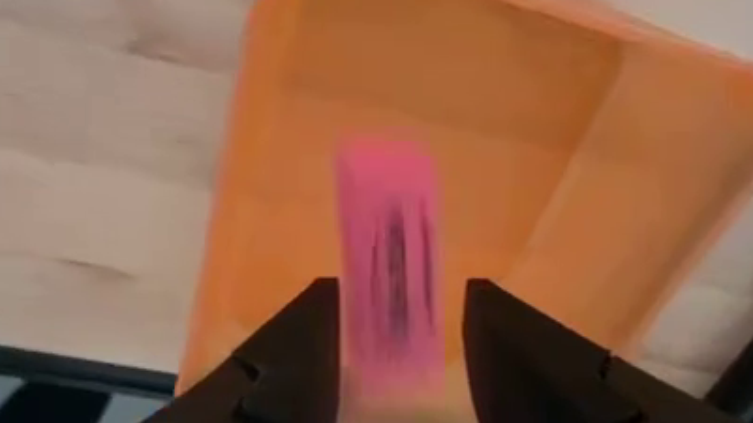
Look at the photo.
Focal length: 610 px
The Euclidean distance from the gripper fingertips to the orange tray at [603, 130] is 12.0 cm.
